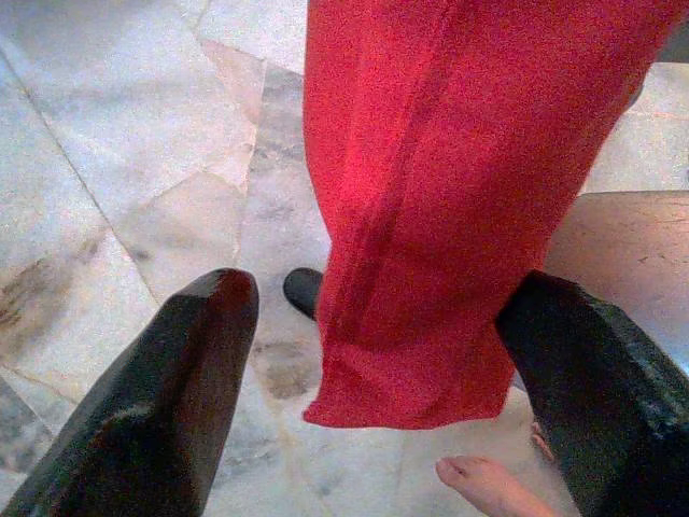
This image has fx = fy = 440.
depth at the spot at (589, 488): 6.8 cm
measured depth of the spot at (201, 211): 61.2 cm
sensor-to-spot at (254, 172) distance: 62.3 cm
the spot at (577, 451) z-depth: 7.1 cm
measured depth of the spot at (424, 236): 7.8 cm
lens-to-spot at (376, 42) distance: 7.3 cm
